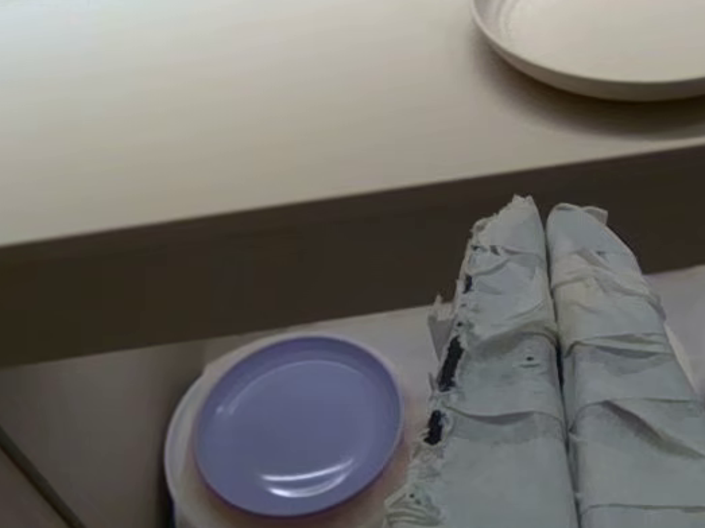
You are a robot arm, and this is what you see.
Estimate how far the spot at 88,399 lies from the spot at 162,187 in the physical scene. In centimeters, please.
roughly 31.3 centimeters

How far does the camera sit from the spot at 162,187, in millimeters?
roughly 477 millimeters

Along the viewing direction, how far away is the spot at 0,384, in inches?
roughly 23.6 inches

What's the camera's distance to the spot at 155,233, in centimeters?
roughly 46.1 centimeters

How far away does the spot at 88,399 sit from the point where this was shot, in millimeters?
roughly 730 millimeters

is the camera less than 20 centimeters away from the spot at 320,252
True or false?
false

